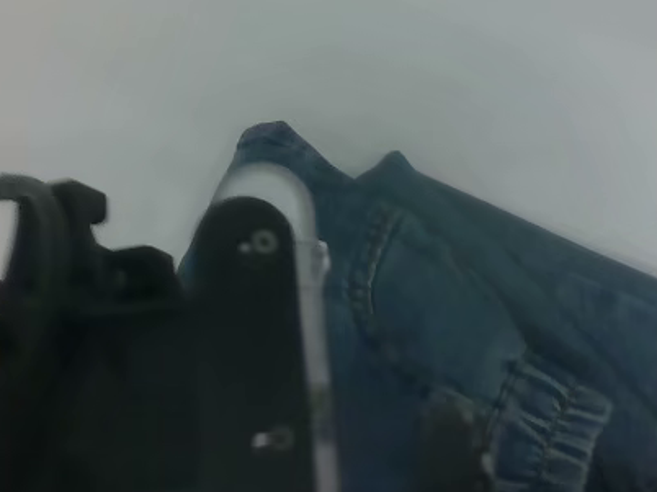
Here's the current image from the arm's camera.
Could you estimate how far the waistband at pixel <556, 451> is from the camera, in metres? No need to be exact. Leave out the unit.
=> 0.45
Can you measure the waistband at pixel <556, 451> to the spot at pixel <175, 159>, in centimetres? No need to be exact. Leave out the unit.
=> 24
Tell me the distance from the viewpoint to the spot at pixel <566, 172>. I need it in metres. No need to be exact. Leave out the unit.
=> 0.49
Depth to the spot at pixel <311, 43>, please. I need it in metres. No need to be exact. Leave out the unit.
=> 0.53
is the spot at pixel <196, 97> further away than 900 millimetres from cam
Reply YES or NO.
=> NO.
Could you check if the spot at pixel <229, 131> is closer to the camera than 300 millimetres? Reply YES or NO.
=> NO.
